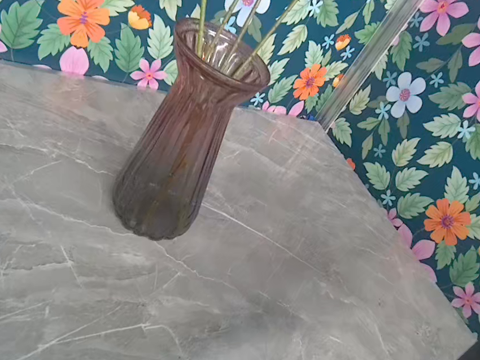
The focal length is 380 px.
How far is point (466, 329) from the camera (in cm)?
68.5
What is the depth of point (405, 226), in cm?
86.1
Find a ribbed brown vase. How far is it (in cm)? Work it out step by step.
Location: (161, 184)
Edge pixels: (150, 238), (230, 33)
Size in the image = √((230 − 150)² + (238 − 33)²) = 220 px
True size ≈ 23.0 cm
Depth = focal length × true size / size in the image = 380 × 23.0 / 220 = 39.7 cm
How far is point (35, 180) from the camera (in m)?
0.43
